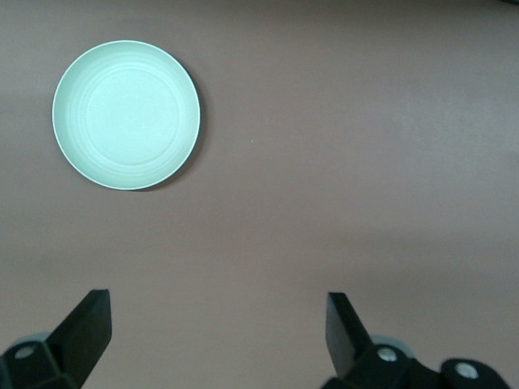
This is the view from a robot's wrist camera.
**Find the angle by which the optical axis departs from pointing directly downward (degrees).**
approx. 6 deg

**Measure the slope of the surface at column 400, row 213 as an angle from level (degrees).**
approx. 0 deg

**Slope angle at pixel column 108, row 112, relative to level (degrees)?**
approx. 2 deg

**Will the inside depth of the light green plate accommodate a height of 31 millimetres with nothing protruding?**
no

